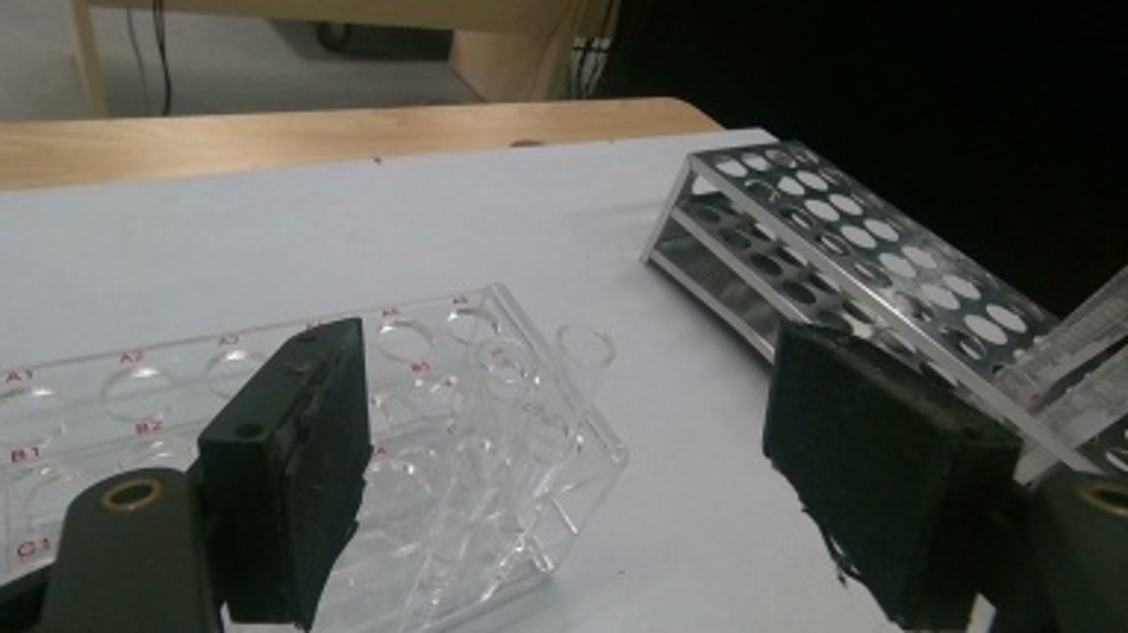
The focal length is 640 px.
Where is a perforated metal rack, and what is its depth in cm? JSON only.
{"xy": [776, 263], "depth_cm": 34.0}
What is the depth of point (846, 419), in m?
0.084
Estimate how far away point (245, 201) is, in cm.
33.7
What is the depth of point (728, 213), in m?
0.365
